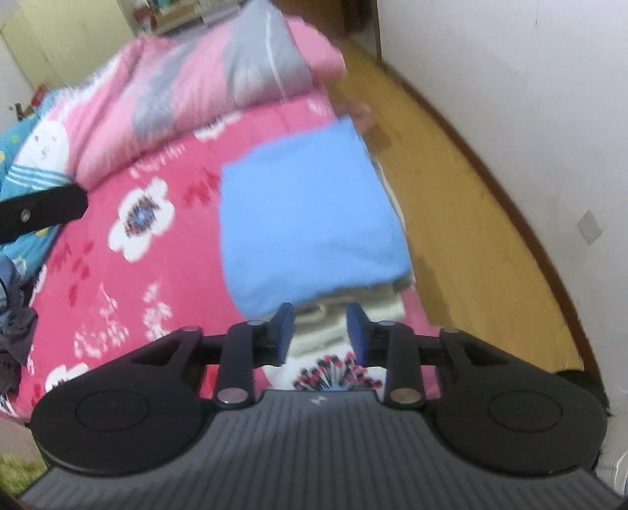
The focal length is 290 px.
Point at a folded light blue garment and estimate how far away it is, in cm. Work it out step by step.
Pixel: (309, 211)
Endpoints: (220, 240), (387, 195)
Span in the image = √((387 − 220)² + (240 − 195)²) = 173 px
Physical span ≈ 23.2 cm
Distance = focal length × physical span / span in the image = 290 × 23.2 / 173 = 38.9 cm
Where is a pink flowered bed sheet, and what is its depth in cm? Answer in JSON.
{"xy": [117, 275], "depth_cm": 56.0}
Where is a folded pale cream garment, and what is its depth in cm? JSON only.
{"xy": [380, 308], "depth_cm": 39.4}
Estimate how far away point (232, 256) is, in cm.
37.5
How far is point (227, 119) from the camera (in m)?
0.76
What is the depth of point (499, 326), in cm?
80.2
